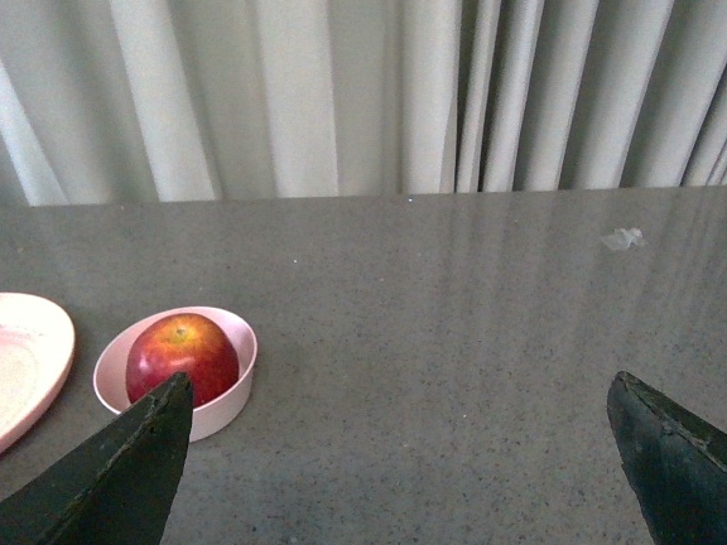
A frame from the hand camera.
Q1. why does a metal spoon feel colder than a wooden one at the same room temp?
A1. Metal conducts heat away from your hand much faster than wood does.

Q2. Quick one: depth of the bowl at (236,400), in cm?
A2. Approximately 36.8 centimetres.

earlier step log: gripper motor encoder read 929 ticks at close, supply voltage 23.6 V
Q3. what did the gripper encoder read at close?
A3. 929 ticks

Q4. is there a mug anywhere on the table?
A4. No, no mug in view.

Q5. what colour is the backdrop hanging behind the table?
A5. It's a pale grey, close to off-white.

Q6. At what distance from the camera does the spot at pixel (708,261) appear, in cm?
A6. Approximately 57.2 centimetres.

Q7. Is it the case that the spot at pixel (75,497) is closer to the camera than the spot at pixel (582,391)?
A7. Yes.

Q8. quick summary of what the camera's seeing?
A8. A speckled dark grey tabletop with a red fruit in a pink bowl, part of another pink dish at the left edge, a small pale scrap at the right, a curtain behind and dark gripper fingers in front.

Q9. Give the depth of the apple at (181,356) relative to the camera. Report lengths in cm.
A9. Approximately 34.1 centimetres.

